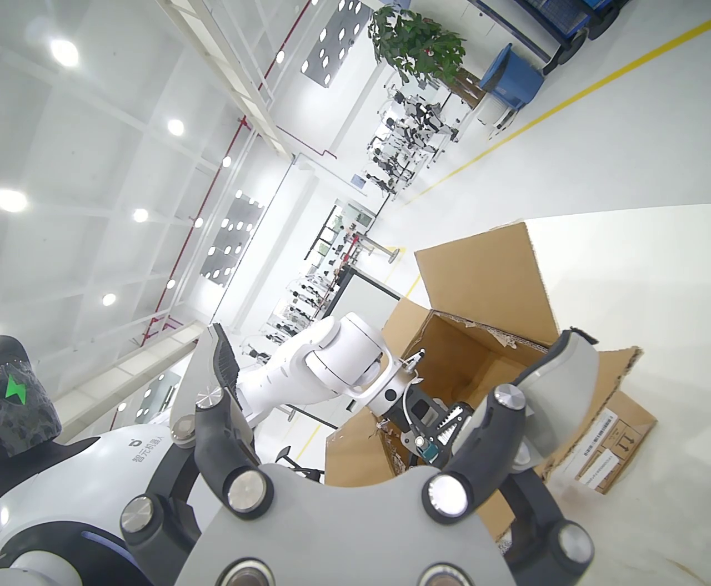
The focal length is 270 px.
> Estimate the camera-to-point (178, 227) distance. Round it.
Point (178, 227) sits about 395 centimetres away.
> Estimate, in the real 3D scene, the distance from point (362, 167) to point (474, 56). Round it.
About 222 centimetres.
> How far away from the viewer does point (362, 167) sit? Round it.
Estimated at 487 centimetres.
